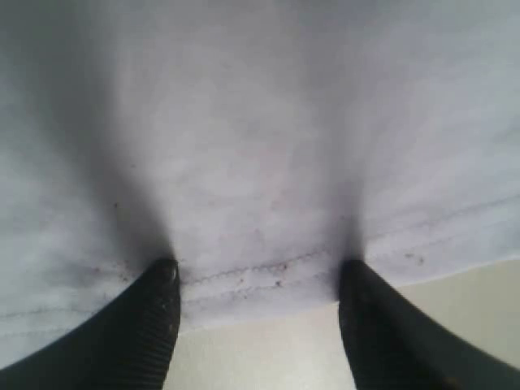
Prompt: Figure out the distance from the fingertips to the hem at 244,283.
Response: About 4 mm straight-line.

